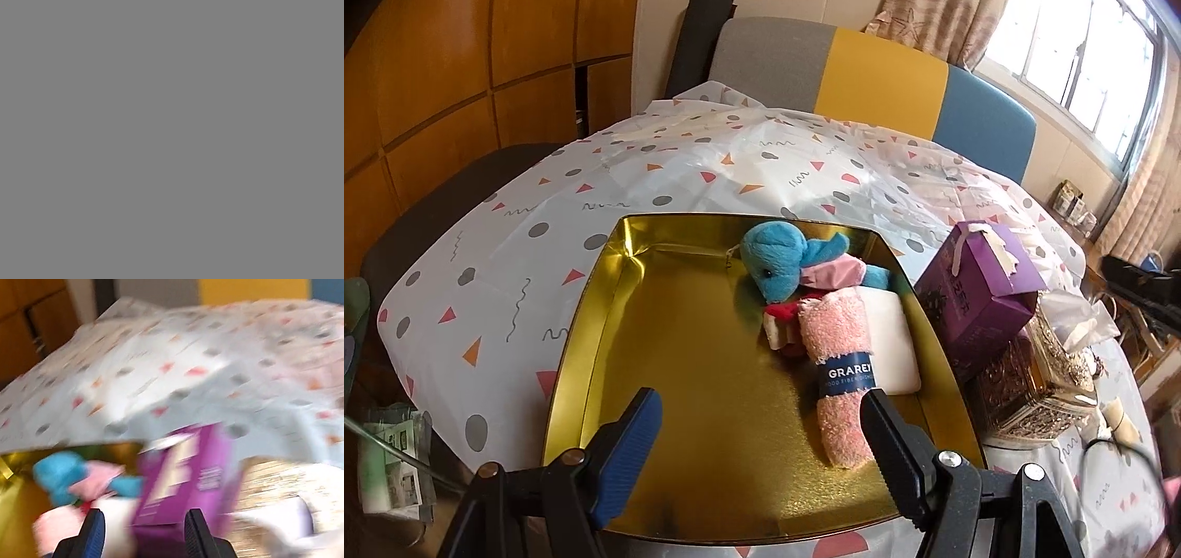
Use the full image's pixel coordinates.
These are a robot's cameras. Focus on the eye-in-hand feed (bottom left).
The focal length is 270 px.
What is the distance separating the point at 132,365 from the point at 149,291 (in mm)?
554

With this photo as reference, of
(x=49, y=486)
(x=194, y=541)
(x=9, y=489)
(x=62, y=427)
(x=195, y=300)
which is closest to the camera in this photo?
(x=194, y=541)

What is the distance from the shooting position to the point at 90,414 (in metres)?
0.504

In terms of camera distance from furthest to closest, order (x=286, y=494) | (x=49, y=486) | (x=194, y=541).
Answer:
(x=49, y=486)
(x=286, y=494)
(x=194, y=541)

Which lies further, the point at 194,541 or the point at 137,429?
the point at 137,429

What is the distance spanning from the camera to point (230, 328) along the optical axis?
75.6 cm

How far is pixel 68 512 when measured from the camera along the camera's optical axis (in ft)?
0.857

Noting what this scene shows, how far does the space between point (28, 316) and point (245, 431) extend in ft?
4.165

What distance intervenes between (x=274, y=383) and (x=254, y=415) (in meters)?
0.136

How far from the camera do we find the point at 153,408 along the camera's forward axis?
49.4cm

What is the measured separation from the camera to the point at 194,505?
0.167 meters

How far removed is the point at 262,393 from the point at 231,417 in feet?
0.339

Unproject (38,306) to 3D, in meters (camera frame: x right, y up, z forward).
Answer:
(-0.687, 0.616, 1.225)

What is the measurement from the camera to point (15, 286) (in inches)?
42.40

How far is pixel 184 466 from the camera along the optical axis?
0.659 ft

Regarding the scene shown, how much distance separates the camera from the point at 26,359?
1.223 meters

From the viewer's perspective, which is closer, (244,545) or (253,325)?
(244,545)

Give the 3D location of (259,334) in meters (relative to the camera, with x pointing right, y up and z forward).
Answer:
(0.255, 0.244, 0.733)

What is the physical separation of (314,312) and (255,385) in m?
0.381

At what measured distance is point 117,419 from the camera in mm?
474

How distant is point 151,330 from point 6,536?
587 mm

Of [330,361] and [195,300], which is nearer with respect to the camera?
[330,361]

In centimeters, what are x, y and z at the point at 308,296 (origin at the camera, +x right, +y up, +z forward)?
(45.2, 40.5, 74.5)
